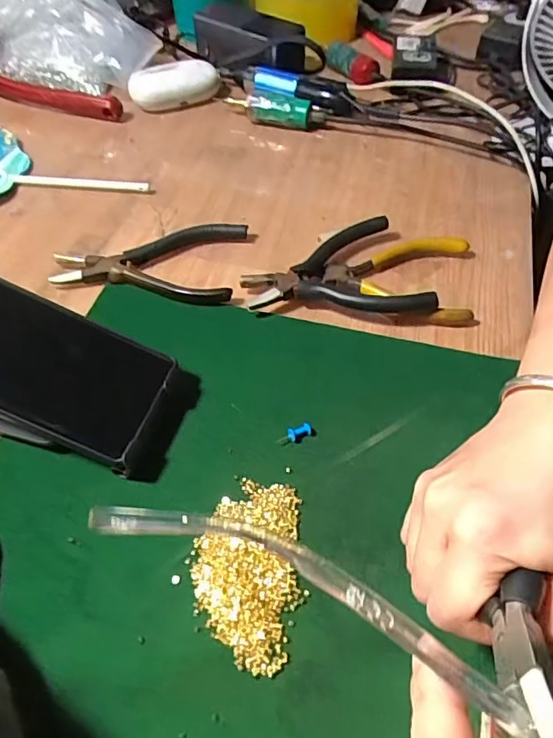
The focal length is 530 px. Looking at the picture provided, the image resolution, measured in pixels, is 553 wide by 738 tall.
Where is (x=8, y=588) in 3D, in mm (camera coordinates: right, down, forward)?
(-134, 110, 265)

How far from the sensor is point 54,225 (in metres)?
0.439

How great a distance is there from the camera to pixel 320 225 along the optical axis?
17.05 inches

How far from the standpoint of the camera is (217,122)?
535 millimetres

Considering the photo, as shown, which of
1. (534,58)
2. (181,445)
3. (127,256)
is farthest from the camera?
(534,58)

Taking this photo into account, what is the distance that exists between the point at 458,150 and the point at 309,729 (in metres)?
0.464

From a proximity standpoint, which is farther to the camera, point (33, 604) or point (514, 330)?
point (514, 330)

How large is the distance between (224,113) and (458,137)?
0.230 metres

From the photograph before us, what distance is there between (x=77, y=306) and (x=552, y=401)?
32.0cm

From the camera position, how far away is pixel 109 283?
0.391 metres

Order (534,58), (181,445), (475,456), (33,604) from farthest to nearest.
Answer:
(534,58)
(181,445)
(33,604)
(475,456)

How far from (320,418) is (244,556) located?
9.5cm

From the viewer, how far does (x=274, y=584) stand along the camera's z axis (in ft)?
0.855

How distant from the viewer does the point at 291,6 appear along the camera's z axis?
62.3 cm

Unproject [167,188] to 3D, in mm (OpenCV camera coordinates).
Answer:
(-96, -159, 463)

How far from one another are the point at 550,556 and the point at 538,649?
0.032m

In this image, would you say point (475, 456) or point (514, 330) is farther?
point (514, 330)

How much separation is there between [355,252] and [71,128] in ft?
1.095

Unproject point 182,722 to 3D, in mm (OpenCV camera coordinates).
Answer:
(-41, 154, 229)

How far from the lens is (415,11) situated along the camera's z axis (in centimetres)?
68.0

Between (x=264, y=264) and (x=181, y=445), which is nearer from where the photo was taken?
(x=181, y=445)

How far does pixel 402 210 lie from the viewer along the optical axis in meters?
0.435

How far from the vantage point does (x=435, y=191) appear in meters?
0.456
